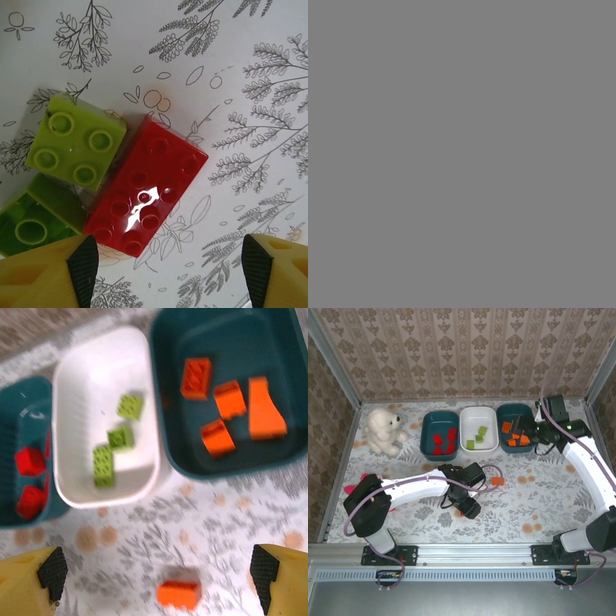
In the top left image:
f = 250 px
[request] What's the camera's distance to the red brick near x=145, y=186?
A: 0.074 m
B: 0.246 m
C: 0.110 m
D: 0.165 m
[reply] C
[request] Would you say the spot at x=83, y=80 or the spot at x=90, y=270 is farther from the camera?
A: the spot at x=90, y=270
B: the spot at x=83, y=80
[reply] B
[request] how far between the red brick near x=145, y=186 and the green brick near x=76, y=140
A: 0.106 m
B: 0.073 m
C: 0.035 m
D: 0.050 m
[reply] C
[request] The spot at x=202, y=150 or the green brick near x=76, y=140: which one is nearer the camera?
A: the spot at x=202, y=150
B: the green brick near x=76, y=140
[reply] B
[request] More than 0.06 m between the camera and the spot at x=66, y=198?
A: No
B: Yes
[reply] B
